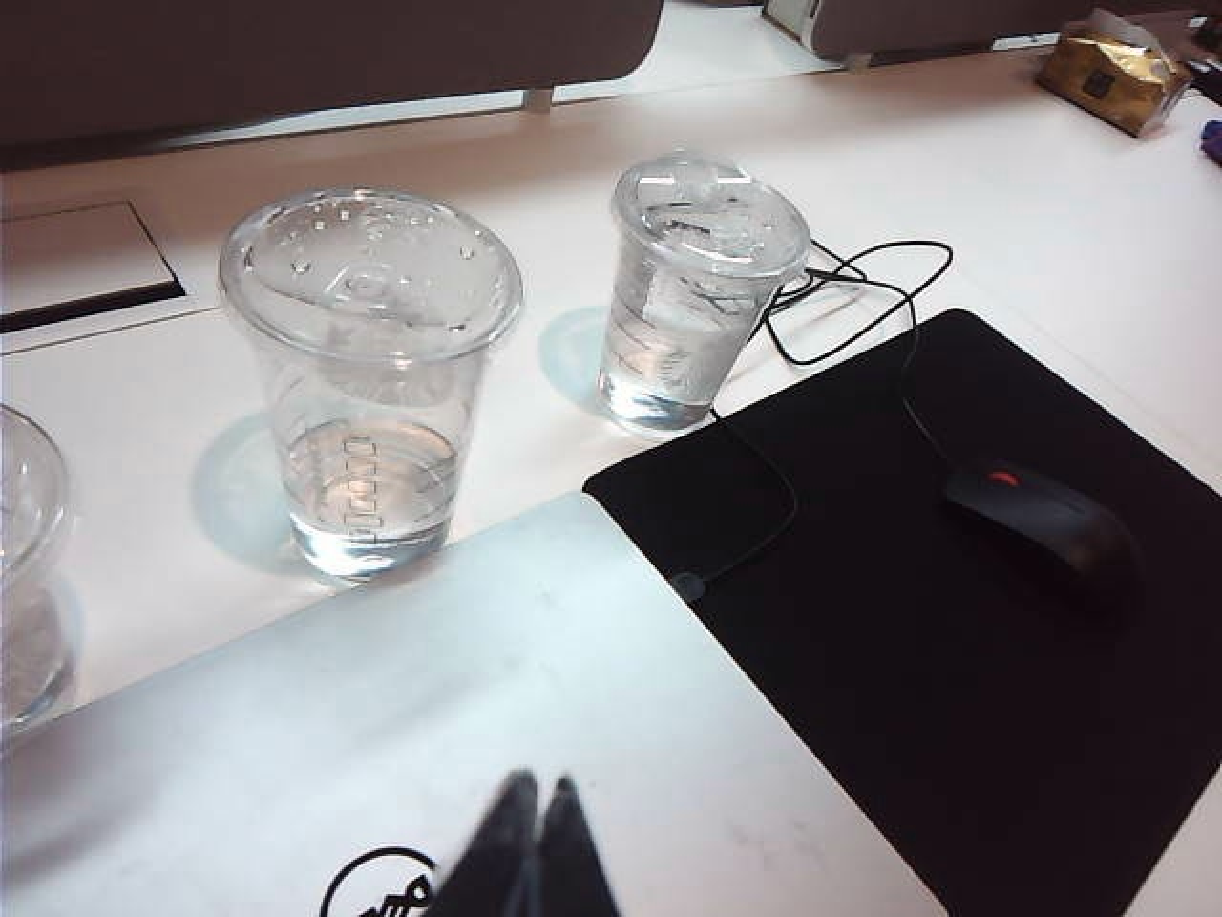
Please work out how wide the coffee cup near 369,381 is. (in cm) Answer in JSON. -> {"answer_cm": 9}
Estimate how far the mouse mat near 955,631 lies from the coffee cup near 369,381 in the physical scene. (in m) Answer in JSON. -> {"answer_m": 0.30}
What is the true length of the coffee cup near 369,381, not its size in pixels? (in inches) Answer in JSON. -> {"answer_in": 6}
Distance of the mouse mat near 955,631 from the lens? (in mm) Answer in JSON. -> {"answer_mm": 423}
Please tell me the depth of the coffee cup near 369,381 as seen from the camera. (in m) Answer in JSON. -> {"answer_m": 0.28}
